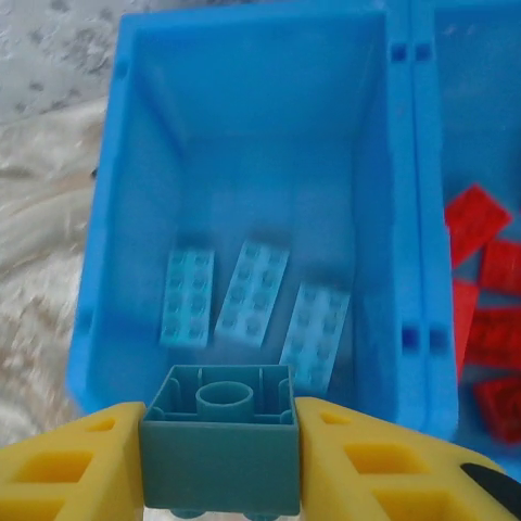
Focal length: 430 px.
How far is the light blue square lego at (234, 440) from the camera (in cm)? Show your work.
Real size ~ 3.0 cm
Opposite edges: (141, 440), (297, 440)
Size in pixels = 297 - 141 = 156 px
Distance = focal length * real size / size in pixels = 430 * 3.0 / 156 = 8.3 cm
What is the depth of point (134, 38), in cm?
23.3
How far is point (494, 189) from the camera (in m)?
0.283
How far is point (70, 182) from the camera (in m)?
0.347
